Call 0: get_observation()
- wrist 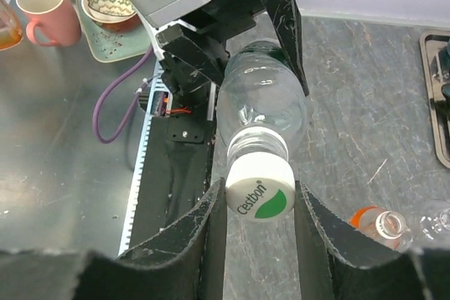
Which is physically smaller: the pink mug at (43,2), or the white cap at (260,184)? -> the white cap
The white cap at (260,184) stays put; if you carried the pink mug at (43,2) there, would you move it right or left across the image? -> right
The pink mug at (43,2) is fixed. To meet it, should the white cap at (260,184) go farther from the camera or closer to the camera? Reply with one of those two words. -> farther
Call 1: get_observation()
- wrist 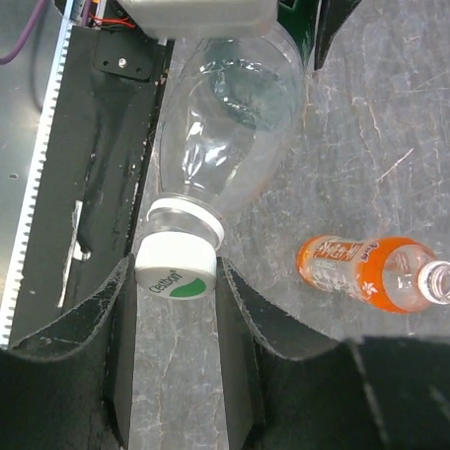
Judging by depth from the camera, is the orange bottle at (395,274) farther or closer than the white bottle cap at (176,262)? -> farther
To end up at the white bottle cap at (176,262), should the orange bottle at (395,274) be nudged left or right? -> left
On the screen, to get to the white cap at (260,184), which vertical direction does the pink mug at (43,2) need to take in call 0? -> down
